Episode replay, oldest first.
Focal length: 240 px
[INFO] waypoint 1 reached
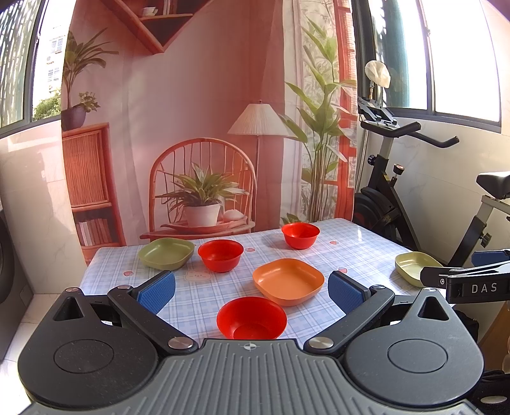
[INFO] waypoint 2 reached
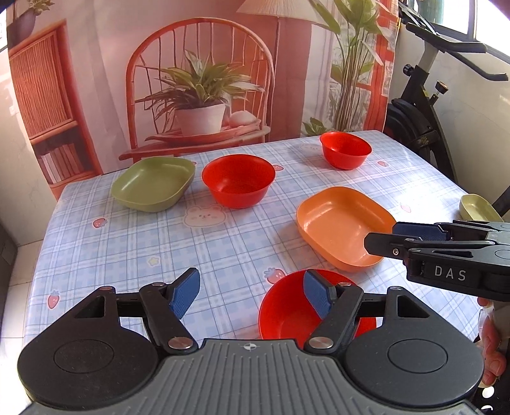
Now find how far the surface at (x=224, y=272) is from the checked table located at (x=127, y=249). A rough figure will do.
153 millimetres
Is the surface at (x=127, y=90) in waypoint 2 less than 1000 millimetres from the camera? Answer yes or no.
yes
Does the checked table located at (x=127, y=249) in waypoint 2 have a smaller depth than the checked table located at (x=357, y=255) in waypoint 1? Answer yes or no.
yes
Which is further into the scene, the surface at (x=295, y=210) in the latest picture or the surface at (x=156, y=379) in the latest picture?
the surface at (x=295, y=210) in the latest picture
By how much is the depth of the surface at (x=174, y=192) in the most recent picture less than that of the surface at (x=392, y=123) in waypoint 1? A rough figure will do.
549 millimetres
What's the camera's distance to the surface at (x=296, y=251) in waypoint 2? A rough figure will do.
324 millimetres
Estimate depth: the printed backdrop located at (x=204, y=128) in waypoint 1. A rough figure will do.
796 millimetres
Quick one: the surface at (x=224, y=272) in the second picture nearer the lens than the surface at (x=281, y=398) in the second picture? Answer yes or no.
no
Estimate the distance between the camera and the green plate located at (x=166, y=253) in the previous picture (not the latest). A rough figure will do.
660 millimetres
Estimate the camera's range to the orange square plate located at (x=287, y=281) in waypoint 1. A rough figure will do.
544 millimetres
